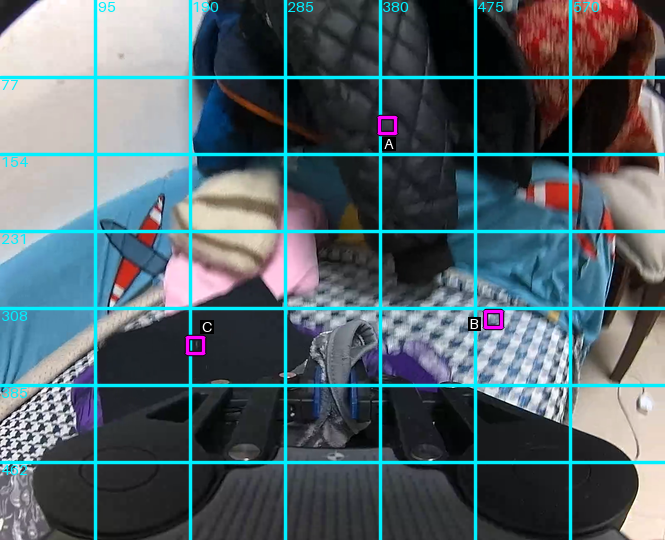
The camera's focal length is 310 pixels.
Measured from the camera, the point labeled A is 26.0 cm away.
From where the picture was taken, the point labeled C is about 23.2 cm away.
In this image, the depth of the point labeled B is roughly 30.7 cm.
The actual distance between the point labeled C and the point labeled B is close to 29.7 cm.
